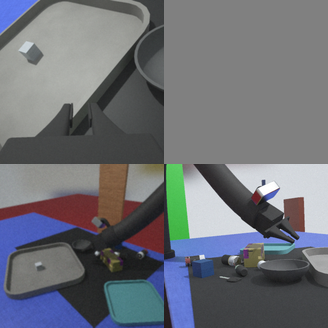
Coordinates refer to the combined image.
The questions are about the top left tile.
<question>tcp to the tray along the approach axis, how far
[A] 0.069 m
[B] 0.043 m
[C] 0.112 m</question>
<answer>C</answer>
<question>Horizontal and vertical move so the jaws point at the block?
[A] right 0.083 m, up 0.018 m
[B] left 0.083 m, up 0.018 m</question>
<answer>B</answer>
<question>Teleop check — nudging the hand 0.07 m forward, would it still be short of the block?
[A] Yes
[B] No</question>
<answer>A</answer>
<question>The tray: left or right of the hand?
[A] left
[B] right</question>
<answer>A</answer>
